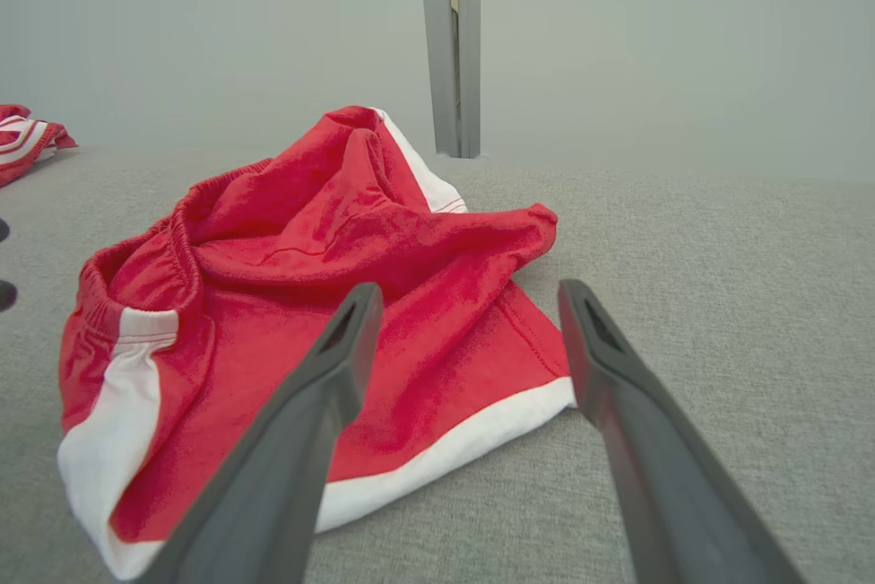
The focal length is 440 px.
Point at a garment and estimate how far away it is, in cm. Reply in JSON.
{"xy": [346, 244], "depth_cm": 22.7}
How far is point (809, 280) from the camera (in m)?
0.254
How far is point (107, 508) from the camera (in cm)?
15.0
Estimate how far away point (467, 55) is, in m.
0.638
